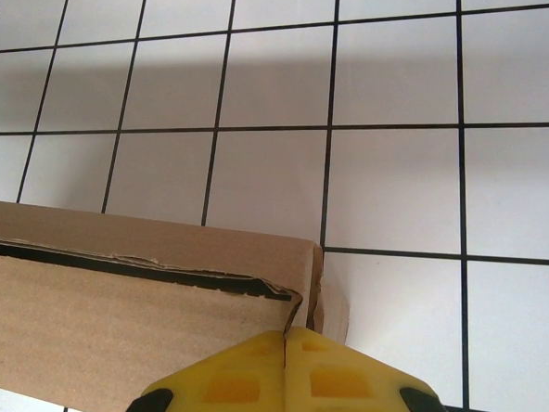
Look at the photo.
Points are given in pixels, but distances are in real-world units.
the spot at (101, 309) ↔ the spot at (398, 363) distance: 20.7 cm.
camera range to the spot at (97, 196): 33.6 cm.
nearer item, the spot at (224, 160) vs the spot at (99, 78): The spot at (224, 160).
deeper object, the spot at (101, 309) vs the spot at (398, 363): The spot at (398, 363).
estimated depth of the spot at (257, 72): 33.0 cm.
the spot at (172, 177) depth from viewpoint: 32.4 cm.
measured distance the spot at (172, 177) to the spot at (99, 78): 14.3 cm.
